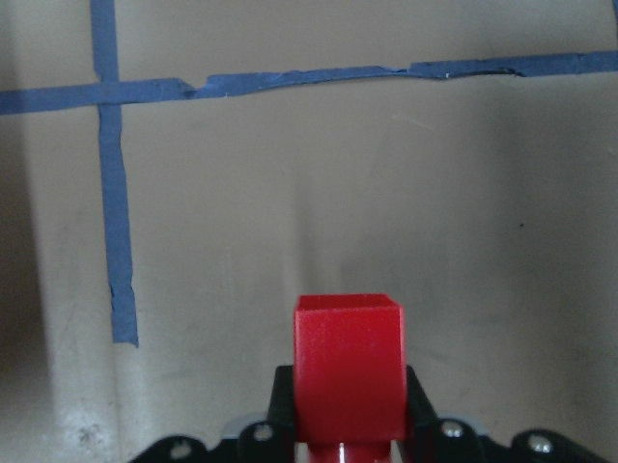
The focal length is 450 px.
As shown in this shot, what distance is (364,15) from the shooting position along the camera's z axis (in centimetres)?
20.0

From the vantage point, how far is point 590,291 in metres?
0.202

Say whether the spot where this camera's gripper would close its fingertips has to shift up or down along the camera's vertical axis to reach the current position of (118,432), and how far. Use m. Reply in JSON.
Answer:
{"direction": "down", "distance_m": 0.024}

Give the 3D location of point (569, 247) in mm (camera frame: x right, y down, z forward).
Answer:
(116, 7, 202)

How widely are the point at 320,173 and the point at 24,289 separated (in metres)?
0.131

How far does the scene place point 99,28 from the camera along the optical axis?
19.0 centimetres

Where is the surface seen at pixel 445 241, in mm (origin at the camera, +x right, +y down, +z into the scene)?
(59, 4, 198)

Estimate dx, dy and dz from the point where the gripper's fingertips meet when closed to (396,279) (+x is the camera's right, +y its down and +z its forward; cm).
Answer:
(2.5, -3.7, 3.5)

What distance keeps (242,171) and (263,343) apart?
0.074m

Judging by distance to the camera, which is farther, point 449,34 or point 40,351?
point 449,34

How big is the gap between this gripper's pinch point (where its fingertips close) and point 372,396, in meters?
0.042

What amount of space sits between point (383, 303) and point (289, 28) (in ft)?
0.437

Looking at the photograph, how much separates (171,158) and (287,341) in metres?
0.092

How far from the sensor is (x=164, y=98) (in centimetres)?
19.1

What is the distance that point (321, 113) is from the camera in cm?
19.7

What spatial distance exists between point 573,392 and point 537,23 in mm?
168

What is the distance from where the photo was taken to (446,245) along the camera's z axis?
198 millimetres

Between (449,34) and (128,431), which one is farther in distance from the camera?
(449,34)

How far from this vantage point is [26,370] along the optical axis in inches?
7.12

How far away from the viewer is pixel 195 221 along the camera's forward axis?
19.0cm

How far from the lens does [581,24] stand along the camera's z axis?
20.8 cm

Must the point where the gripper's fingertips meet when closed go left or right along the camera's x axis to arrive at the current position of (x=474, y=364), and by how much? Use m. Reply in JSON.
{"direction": "right", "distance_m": 0.060}

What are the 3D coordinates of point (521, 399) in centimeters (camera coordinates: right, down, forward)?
(9.2, 7.4, 19.6)

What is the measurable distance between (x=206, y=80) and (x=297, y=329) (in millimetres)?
123
